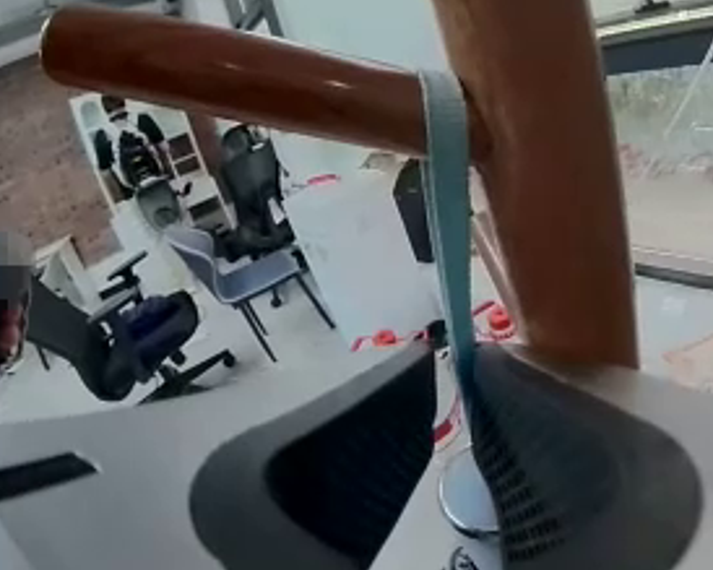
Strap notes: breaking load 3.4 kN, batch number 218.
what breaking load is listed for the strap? The strap's listed breaking load is 3.4 kN.
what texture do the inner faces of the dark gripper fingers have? ribbed, with ridges
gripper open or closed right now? The gripper is mostly closed, with its fingertips close together on either side of the strap.
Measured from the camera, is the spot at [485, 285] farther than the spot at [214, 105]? yes
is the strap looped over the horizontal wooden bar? yes, it hangs over it
